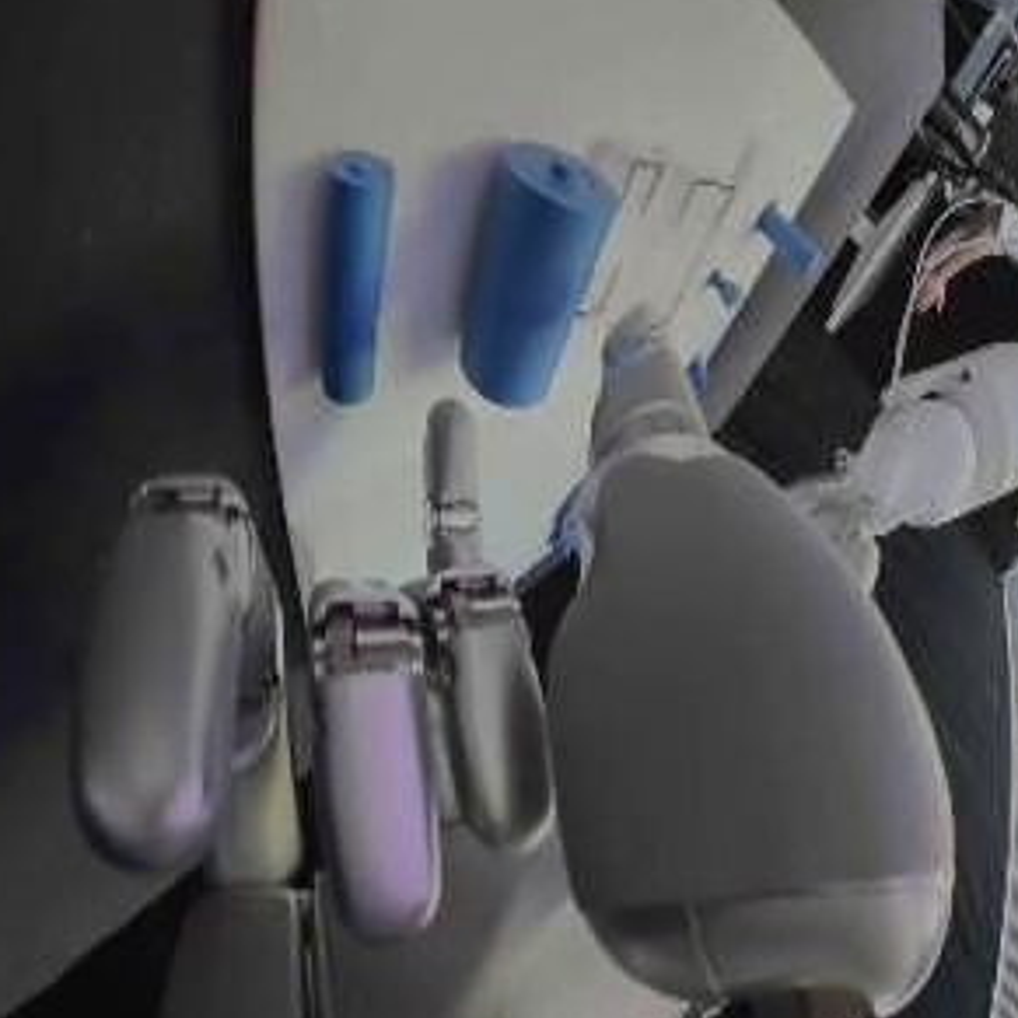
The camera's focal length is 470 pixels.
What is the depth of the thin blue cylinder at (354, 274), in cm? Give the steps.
Real size ≈ 4.7 cm
Opposite edges: (345, 404), (363, 156)
Size in the image = √((363 − 345)² + (404 − 156)²) = 249 px
Depth = focal length × real size ÷ size in the image = 470 × 4.7 ÷ 249 = 8.9 cm
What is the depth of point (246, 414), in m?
0.110
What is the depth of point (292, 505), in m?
0.141
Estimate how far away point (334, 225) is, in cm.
7.8
